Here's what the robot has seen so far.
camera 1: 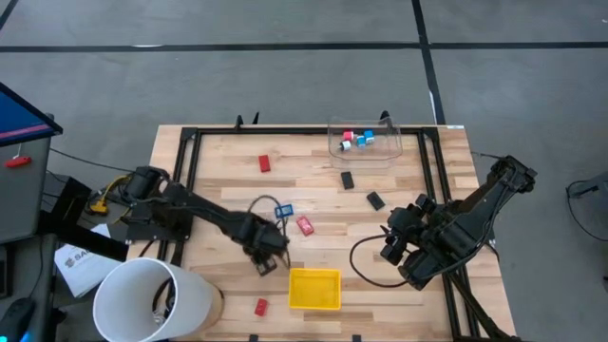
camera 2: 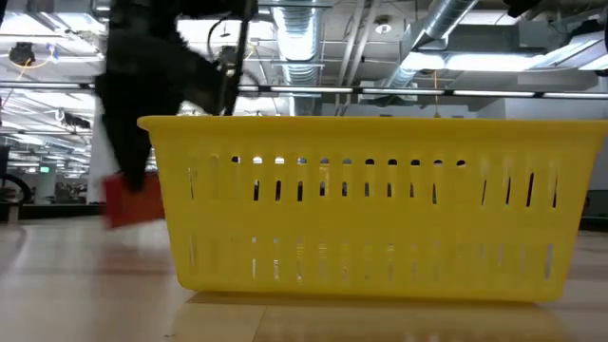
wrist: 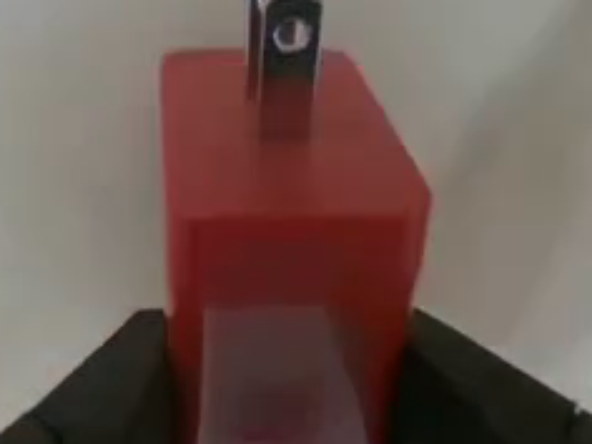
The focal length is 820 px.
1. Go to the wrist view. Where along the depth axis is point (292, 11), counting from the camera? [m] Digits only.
0.090
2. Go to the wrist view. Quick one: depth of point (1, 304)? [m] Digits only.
0.139
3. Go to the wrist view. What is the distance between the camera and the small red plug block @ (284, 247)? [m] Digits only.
0.084
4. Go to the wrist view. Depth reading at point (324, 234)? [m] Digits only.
0.084
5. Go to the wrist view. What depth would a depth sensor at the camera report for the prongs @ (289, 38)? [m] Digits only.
0.093
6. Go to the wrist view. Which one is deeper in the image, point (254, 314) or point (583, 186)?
point (583, 186)
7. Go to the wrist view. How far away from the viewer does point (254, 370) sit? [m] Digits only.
0.092
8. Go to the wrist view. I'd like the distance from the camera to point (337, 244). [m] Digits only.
0.085
